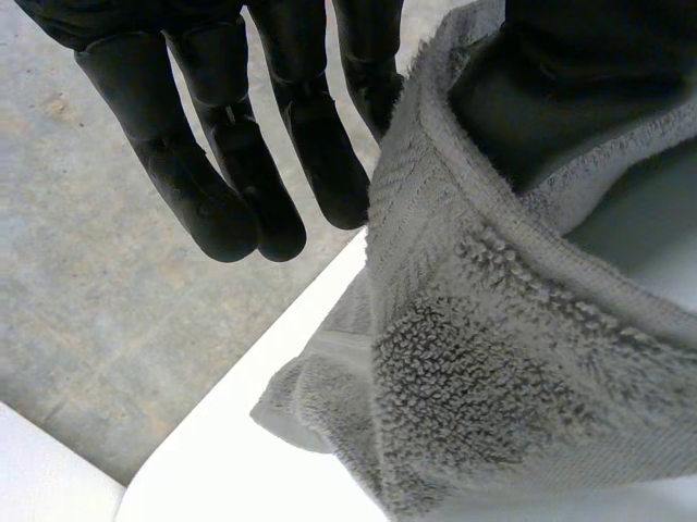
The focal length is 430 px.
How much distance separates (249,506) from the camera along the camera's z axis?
290 millimetres

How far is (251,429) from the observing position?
0.394 meters

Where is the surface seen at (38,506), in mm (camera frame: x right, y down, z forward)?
(-323, 252, 442)

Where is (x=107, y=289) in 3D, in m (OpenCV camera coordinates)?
(-0.329, 0.034, 0.576)

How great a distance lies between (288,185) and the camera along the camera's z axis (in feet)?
2.121

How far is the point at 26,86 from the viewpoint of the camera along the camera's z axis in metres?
0.540

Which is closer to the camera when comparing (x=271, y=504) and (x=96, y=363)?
(x=271, y=504)

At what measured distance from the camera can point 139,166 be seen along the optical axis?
22.96 inches

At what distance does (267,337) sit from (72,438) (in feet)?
0.950

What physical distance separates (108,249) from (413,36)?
0.573 m

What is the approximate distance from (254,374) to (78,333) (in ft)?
0.835

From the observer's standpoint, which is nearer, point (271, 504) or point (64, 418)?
point (271, 504)

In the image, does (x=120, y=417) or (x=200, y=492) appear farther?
(x=120, y=417)

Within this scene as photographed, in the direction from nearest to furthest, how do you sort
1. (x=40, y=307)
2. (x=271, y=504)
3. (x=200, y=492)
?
(x=271, y=504), (x=200, y=492), (x=40, y=307)

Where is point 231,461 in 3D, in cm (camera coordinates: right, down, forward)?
(-10.3, 17.3, 37.2)

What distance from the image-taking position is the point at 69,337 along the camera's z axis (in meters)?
0.564

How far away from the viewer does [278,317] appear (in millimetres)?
648

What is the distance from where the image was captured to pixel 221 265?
621 mm

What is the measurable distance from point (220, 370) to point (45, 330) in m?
0.232

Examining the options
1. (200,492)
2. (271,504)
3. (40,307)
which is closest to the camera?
(271,504)

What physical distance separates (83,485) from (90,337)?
0.182 meters

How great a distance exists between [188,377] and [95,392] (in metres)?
0.121

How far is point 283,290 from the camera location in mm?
650
